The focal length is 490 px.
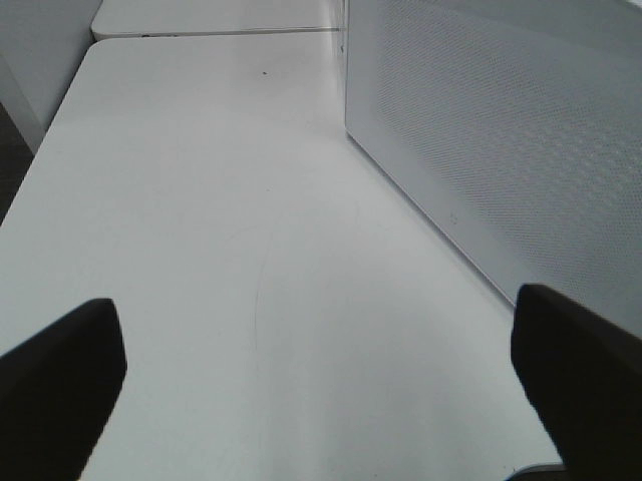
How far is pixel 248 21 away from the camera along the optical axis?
72.4 centimetres

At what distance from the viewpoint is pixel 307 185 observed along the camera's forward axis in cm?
50.1

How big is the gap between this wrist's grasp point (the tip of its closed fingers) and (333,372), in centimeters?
26.5

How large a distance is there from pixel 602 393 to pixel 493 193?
29.1 centimetres

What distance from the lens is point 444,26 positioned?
34.4cm

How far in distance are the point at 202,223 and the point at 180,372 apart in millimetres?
147

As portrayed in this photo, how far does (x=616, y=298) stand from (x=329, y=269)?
216 mm

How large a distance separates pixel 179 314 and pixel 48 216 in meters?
0.18

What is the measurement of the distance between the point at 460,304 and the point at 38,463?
36.3 centimetres

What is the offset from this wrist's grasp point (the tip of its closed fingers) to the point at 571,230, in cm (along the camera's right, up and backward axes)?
(15.8, 2.4, -19.2)

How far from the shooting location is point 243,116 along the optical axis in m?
0.58

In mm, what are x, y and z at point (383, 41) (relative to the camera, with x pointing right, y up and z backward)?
(54, 148, -415)

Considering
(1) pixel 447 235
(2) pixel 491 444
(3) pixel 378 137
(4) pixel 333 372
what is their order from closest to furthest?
(2) pixel 491 444, (4) pixel 333 372, (1) pixel 447 235, (3) pixel 378 137

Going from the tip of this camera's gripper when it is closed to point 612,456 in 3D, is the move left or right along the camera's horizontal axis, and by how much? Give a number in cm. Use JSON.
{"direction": "right", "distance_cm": 5.1}

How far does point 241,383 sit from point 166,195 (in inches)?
8.50

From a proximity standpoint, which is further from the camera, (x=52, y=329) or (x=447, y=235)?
(x=447, y=235)

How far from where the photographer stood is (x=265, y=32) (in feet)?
2.31

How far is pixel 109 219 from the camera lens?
1.565 feet

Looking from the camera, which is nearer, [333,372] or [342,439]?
[342,439]

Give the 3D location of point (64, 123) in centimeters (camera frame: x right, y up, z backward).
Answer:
(-29.3, 11.0, -57.6)

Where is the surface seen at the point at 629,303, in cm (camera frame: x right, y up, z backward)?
(18.2, -5.0, -29.4)

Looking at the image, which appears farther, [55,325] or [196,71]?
[196,71]

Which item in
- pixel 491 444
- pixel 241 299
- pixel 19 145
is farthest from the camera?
pixel 19 145

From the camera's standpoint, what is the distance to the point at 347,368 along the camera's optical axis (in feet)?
1.23

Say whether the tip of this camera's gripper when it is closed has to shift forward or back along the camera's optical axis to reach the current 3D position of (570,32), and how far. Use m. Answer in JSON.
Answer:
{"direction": "forward", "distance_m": 0.141}

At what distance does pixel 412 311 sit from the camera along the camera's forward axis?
405 millimetres

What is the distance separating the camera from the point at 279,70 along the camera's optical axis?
639 mm
